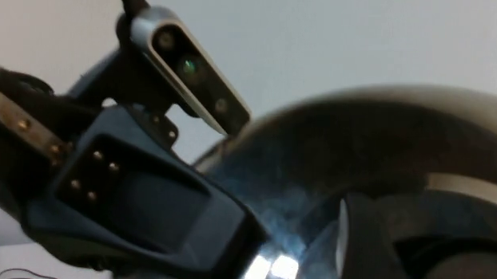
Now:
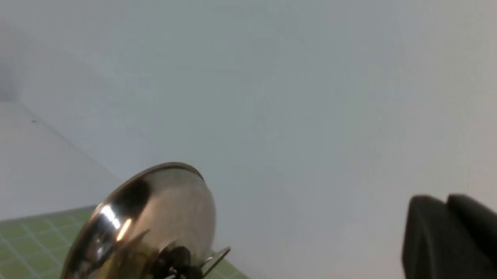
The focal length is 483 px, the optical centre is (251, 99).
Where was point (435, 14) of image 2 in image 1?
out of view
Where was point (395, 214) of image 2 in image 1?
out of view
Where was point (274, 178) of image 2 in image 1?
out of view
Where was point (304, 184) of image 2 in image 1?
out of view
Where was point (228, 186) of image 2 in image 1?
out of view
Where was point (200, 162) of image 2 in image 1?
out of view
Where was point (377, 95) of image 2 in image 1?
out of view
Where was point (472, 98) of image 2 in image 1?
out of view
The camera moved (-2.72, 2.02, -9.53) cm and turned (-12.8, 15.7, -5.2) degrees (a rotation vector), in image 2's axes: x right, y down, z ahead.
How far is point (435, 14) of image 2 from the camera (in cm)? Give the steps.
Same point in image 1: out of view, so can't triangulate
Depth by eye ~ 54.6 cm
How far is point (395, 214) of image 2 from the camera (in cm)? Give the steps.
Same point in image 1: out of view, so can't triangulate
Depth by eye ~ 60.5 cm
